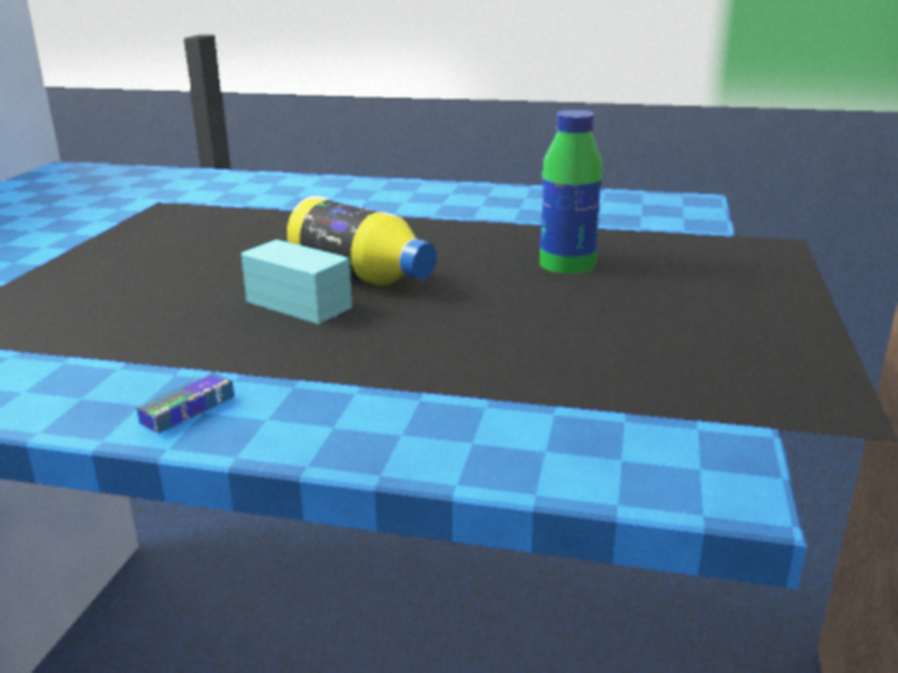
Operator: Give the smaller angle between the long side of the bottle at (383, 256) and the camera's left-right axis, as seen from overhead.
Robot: 39 deg
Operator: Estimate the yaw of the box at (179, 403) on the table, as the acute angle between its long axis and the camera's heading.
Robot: 39 deg
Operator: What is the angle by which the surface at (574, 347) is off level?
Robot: 0 deg
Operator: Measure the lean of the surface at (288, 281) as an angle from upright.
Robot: 0 deg
